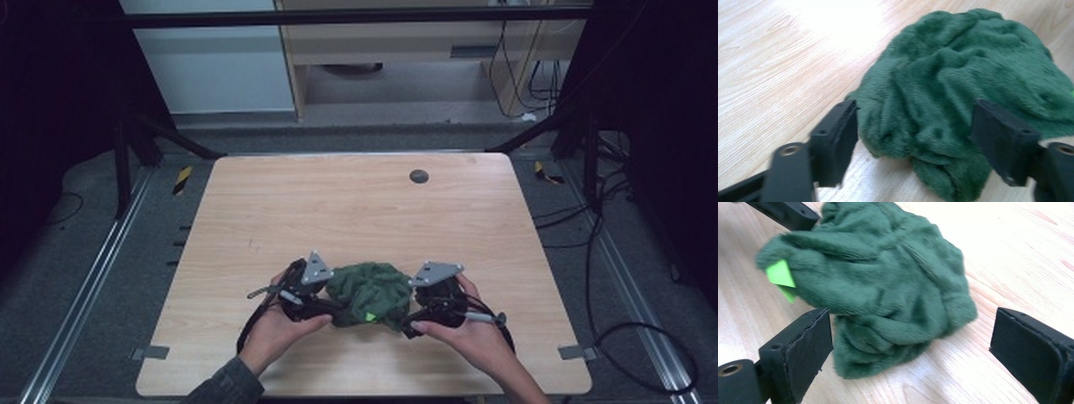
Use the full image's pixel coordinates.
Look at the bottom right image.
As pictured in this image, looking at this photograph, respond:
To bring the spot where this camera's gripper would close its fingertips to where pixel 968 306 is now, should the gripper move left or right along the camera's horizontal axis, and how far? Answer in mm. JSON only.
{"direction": "right", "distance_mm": 43}

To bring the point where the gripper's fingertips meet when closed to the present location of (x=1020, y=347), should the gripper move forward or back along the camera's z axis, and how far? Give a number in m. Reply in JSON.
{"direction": "back", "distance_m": 0.037}

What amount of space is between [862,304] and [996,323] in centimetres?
7.4

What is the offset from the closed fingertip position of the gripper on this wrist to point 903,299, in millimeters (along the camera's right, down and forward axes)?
(-4, -9, 8)

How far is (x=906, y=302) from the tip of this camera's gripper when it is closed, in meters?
0.01

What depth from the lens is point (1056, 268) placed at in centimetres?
20.0

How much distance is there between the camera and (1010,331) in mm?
80

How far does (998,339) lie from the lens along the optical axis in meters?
0.09

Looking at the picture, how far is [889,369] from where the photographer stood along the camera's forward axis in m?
0.15

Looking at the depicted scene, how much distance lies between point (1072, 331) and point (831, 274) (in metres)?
0.21

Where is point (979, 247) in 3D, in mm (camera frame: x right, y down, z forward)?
(97, -64, 211)

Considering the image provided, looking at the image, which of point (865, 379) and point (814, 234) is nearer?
point (814, 234)

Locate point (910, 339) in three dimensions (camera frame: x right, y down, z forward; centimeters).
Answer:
(0.9, 2.3, 11.4)

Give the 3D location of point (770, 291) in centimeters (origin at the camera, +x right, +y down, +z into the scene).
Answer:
(-12.1, -1.1, 17.5)

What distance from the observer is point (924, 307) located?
4.80 inches

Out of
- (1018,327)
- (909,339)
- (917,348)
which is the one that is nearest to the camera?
(1018,327)

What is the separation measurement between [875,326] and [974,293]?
4.58 inches

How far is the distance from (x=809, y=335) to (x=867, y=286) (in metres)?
0.06

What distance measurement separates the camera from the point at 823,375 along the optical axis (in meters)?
0.14

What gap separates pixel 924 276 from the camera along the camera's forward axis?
13.1 centimetres

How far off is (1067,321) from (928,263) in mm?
150

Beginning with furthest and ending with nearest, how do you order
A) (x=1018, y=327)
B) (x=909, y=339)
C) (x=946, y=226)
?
1. (x=946, y=226)
2. (x=909, y=339)
3. (x=1018, y=327)

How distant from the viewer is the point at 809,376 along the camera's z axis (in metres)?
0.07

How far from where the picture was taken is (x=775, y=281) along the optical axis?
0.10m

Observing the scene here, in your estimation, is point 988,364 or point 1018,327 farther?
point 988,364

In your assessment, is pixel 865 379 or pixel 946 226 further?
pixel 946 226

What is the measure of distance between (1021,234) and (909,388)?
22.3 cm
